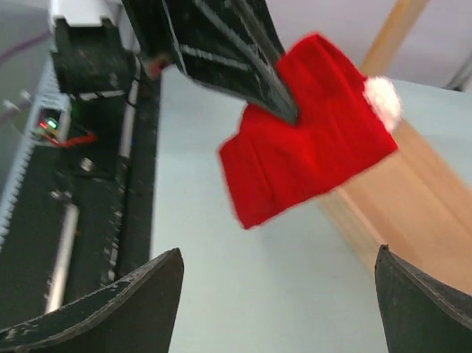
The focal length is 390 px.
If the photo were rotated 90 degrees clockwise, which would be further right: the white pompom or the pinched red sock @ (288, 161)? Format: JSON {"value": "the white pompom"}
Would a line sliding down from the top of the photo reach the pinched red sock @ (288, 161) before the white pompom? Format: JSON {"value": "no"}
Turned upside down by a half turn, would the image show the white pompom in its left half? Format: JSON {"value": "yes"}
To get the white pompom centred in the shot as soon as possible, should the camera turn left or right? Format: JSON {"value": "right"}
